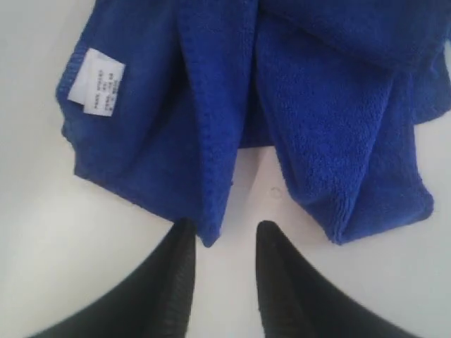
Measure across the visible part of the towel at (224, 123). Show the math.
True size ≈ 17.0 cm
Edges: (63, 123), (422, 123)
Size in the image = 422 − 63 = 359 px
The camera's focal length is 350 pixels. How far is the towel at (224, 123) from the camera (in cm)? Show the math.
Depth = focal length × true size / size in the image = 350 × 17.0 / 359 = 16.6 cm
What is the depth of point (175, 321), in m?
0.081
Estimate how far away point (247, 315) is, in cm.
16.6
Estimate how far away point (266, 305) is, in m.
0.096
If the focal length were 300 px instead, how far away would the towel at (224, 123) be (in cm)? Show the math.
Depth = focal length × true size / size in the image = 300 × 17.0 / 359 = 14.2 cm
